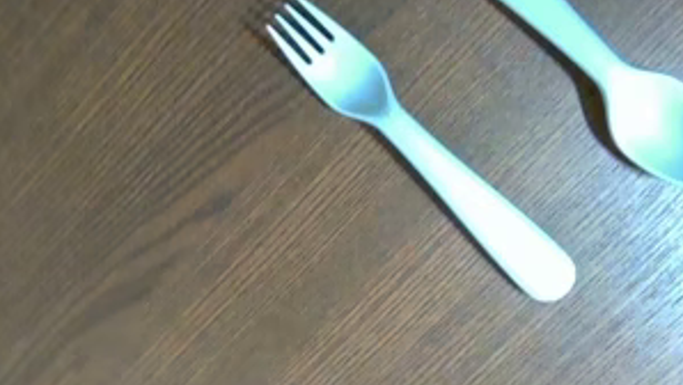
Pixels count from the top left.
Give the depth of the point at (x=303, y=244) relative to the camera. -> approximately 0.310 m
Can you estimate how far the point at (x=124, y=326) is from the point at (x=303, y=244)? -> approximately 0.085 m
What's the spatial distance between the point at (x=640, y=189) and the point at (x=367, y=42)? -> approximately 0.124 m
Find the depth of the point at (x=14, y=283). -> approximately 0.304 m
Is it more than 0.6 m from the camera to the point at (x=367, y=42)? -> no
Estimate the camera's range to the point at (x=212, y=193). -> approximately 0.304 m
